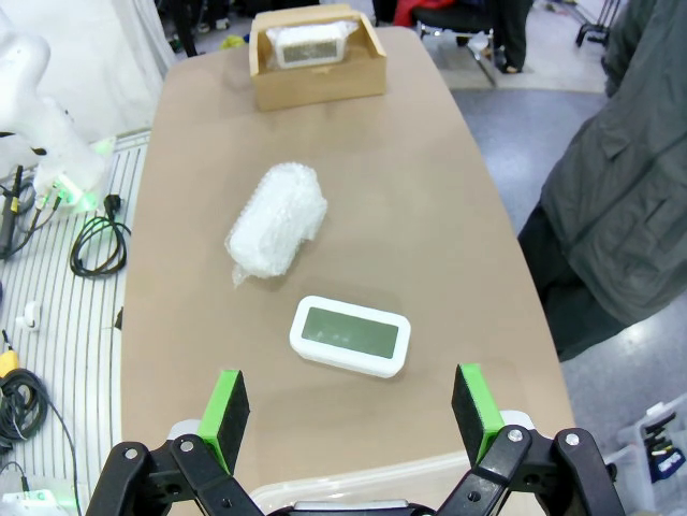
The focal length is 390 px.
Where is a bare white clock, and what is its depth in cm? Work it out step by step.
Position in the image: (350, 335)
Opposite edges: (293, 321), (407, 350)
Apparent span = √((407 - 293)² + (350 - 321)²) = 118 px
Actual span ≈ 13.6 cm
Depth = focal length × actual span / apparent span = 390 × 13.6 / 118 = 44.9 cm
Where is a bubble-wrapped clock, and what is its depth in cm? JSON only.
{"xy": [278, 221], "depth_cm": 48.1}
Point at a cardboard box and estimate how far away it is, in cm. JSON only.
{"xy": [317, 84], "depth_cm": 65.3}
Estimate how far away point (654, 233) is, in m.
0.44
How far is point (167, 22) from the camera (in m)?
2.47
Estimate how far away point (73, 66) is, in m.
1.36
